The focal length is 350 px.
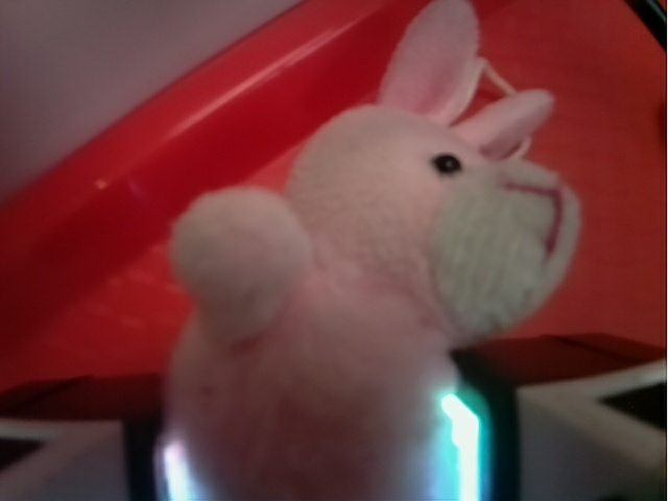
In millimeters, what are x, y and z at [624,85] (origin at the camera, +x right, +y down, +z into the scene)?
(148, -82, 147)

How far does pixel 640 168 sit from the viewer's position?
0.460 ft

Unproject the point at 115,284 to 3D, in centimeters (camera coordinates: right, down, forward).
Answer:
(-8.0, 1.1, 13.4)

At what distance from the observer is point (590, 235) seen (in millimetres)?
136

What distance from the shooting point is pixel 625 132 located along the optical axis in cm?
14.3

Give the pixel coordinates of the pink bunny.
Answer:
(366, 304)

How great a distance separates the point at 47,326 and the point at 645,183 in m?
0.262

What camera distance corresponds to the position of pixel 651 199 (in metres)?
0.138

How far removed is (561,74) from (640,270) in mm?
94

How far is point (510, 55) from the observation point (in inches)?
5.88

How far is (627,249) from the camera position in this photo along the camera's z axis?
135 millimetres

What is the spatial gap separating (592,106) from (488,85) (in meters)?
0.051

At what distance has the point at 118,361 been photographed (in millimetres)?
129

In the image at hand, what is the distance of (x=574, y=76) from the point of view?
0.148m

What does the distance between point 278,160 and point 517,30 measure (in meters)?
0.130
